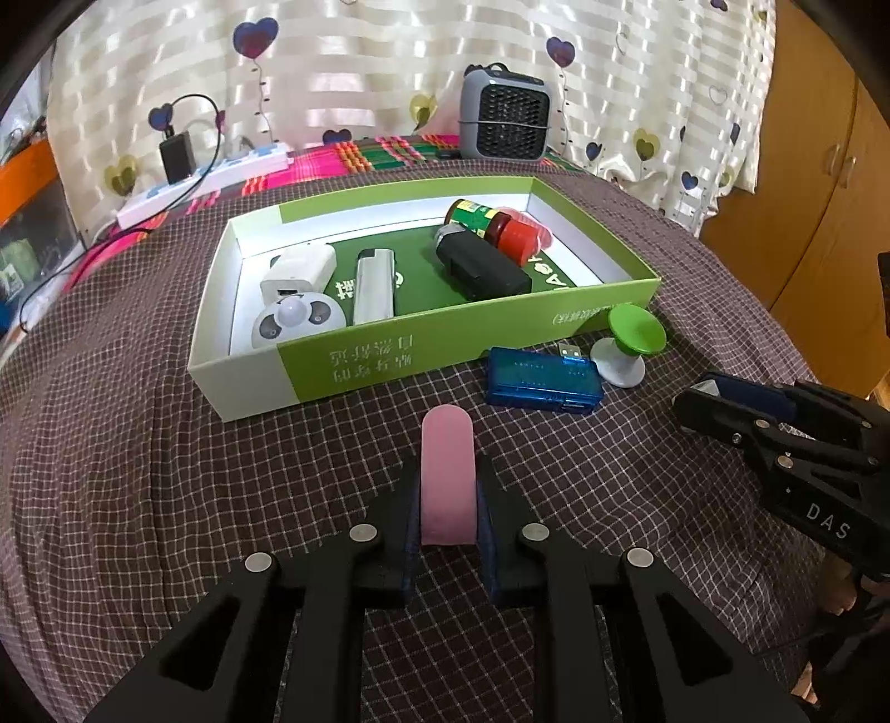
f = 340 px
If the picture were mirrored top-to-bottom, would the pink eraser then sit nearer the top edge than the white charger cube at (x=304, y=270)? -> yes
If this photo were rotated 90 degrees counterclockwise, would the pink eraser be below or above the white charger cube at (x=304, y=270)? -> above
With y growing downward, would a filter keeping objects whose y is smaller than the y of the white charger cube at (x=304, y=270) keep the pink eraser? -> no
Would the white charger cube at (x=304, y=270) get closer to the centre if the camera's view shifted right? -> no
